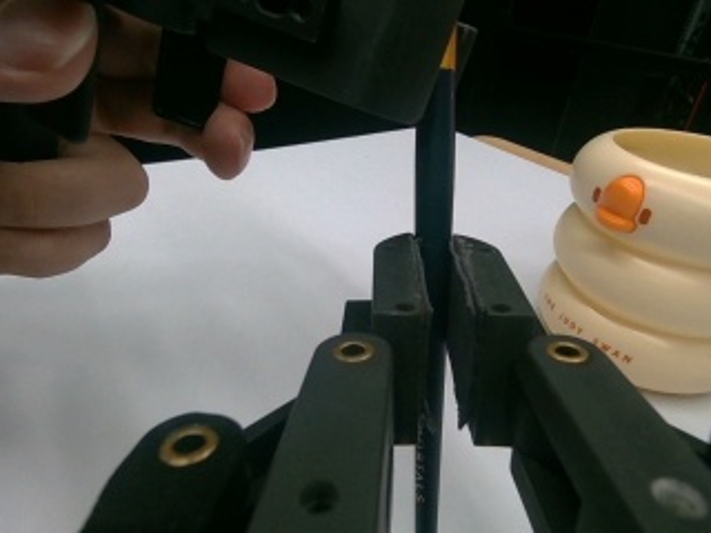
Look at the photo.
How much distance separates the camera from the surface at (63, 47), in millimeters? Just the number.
100
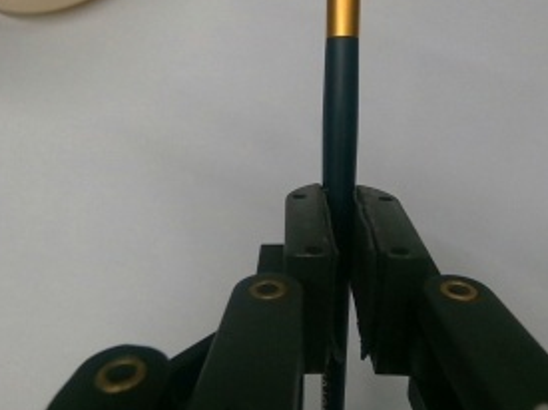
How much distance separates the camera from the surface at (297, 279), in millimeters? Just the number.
70
